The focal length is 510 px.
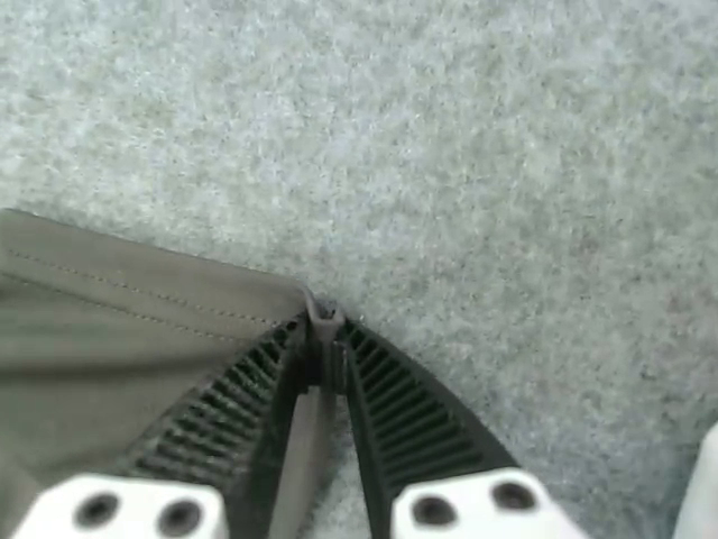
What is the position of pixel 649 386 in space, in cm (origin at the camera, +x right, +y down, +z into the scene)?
(7.3, 3.0, 12.7)

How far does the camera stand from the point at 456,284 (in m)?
0.131

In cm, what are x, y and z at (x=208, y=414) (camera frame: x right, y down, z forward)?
(-2.6, 2.7, 9.1)

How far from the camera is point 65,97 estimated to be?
5.48 inches

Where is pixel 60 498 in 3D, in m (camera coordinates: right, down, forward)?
(-0.042, 0.033, 0.073)

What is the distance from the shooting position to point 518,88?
12.6 cm

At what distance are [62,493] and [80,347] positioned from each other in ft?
0.234

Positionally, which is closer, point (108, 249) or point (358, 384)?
point (358, 384)

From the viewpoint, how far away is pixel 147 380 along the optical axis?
0.446 ft

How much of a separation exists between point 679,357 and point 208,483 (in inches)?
4.46

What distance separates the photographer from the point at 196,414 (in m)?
0.091

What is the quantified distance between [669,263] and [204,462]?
0.373 ft

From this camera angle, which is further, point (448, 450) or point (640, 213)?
point (640, 213)

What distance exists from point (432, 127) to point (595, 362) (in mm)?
72

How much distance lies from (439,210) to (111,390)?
0.099 meters

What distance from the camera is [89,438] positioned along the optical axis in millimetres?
139

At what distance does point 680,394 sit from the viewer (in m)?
0.126

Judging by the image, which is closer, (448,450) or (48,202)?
(448,450)

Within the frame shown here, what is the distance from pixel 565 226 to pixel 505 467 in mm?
68

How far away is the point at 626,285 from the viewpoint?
12.6 centimetres

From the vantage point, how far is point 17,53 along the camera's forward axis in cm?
14.0
